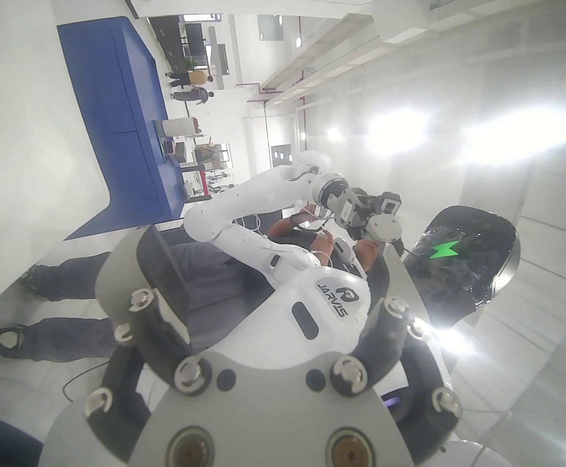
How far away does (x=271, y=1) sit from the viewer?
11.123 ft

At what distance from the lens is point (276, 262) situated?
0.57m

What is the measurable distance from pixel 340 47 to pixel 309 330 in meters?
7.02

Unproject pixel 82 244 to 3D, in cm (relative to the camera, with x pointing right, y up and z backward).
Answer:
(-130.4, -7.7, -136.7)

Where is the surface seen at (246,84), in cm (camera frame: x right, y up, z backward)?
(-95.1, 502.1, -695.9)

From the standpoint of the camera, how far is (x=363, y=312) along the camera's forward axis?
30.2cm

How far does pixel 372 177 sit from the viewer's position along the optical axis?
5450 mm

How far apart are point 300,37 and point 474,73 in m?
4.68

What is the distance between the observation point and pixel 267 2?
134.51 inches

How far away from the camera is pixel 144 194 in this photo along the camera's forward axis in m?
0.73

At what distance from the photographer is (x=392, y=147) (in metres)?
4.82

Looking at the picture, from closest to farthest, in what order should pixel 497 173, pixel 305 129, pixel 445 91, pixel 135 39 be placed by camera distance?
1. pixel 135 39
2. pixel 497 173
3. pixel 445 91
4. pixel 305 129

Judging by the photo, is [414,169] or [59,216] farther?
[414,169]

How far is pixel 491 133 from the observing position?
3.35m

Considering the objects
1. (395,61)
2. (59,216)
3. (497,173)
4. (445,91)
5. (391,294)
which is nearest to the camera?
(391,294)

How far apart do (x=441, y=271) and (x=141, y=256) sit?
463 mm

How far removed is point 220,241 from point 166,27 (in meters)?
7.49

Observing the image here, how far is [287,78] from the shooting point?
7010mm

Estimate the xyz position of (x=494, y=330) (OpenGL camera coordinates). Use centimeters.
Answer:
(327.0, -144.9, -288.4)

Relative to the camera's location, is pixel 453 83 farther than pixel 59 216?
Yes

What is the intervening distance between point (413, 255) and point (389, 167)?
214.19 inches

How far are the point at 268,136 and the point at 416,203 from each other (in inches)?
201.60

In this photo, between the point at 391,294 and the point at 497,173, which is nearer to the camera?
the point at 391,294
